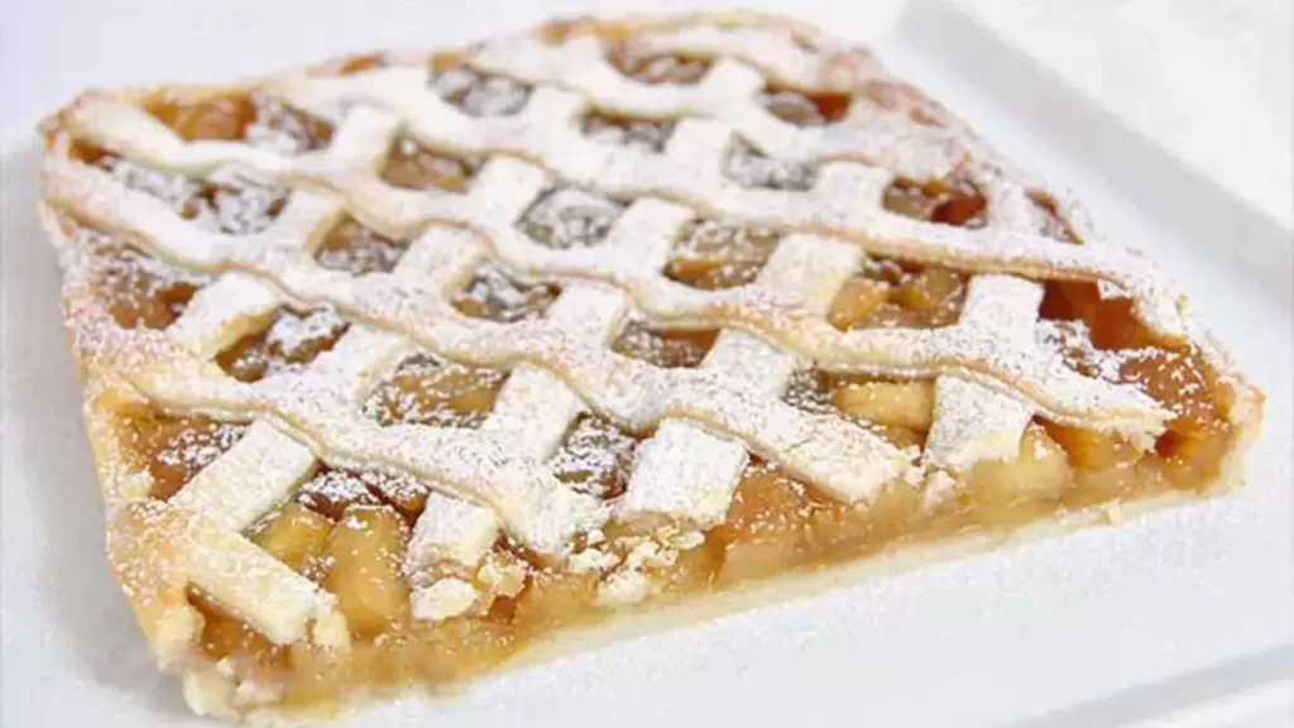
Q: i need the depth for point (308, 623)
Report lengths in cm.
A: 35 centimetres or so.
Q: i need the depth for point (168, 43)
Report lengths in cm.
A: 56 centimetres or so.
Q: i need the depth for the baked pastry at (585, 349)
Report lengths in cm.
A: 39 centimetres or so.
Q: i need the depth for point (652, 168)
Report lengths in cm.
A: 44 centimetres or so.
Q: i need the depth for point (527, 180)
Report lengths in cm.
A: 44 centimetres or so.
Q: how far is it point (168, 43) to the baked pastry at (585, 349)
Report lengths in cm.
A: They're about 22 centimetres apart.
